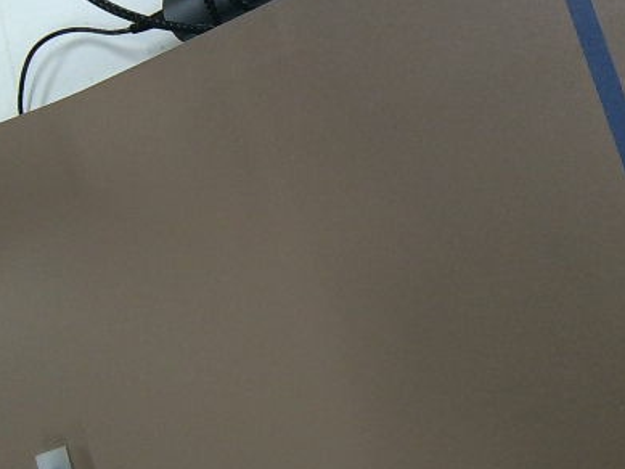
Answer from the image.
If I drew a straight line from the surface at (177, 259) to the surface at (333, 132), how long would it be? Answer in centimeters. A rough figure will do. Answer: 11cm
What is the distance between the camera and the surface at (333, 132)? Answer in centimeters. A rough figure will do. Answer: 36cm
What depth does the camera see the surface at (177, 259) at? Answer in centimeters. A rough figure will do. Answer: 39cm
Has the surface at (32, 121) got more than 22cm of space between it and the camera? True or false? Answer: True
